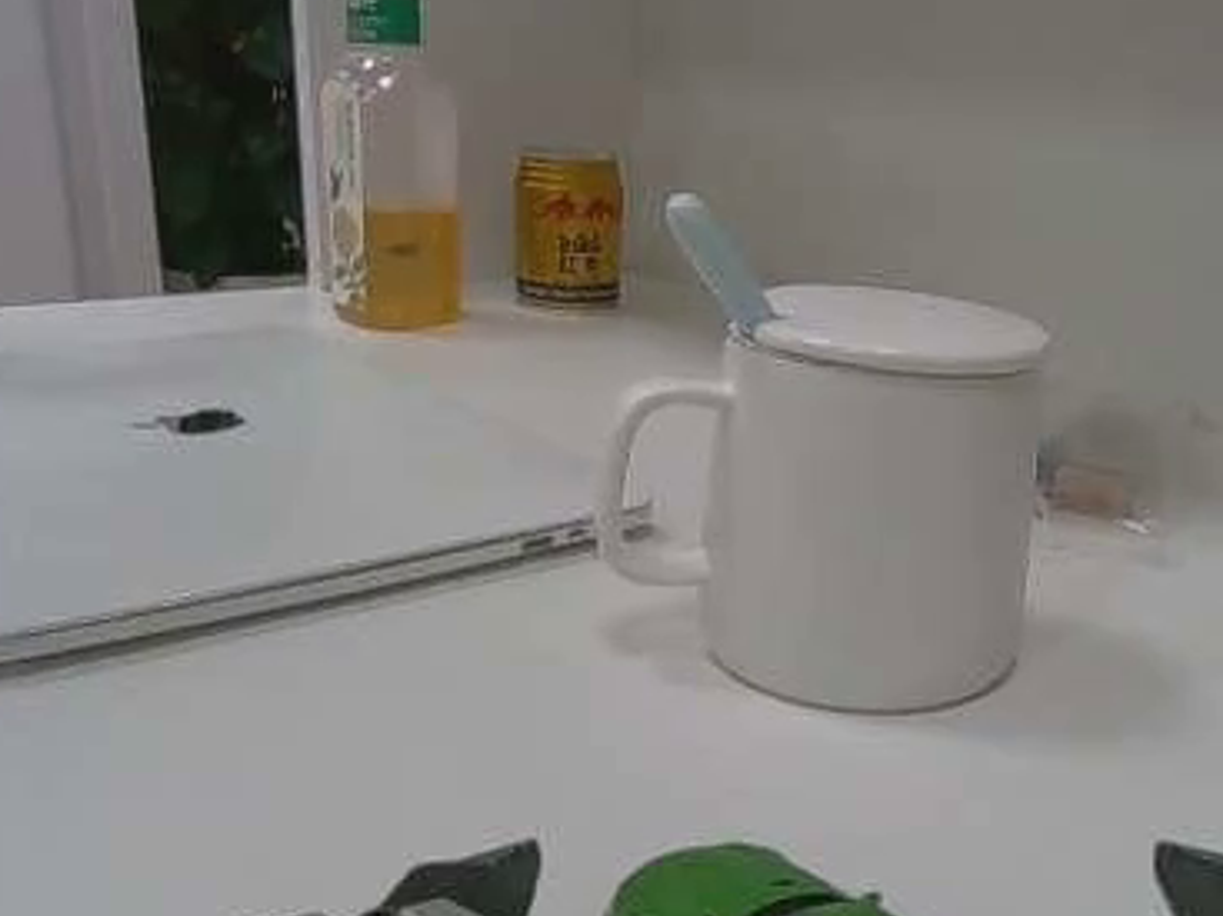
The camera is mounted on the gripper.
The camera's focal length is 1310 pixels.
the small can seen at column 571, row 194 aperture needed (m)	0.061
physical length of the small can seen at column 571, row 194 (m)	0.090
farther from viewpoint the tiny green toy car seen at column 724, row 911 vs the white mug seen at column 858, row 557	white mug
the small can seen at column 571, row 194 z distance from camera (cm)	75.7
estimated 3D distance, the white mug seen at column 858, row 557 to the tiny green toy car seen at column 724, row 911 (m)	0.119
